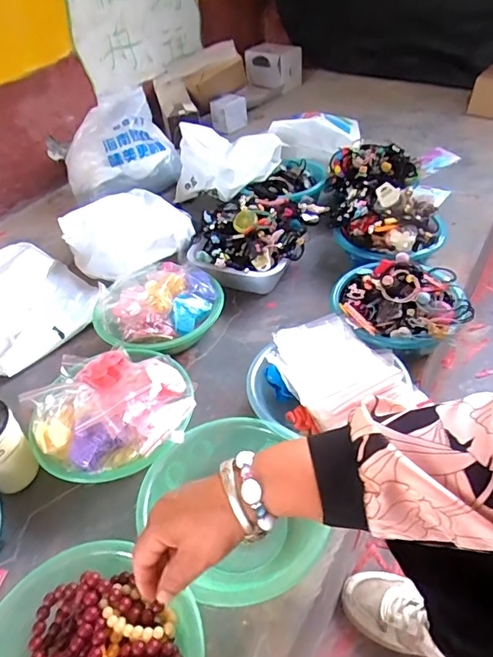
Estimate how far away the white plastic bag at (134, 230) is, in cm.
110.1
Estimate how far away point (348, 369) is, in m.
0.704
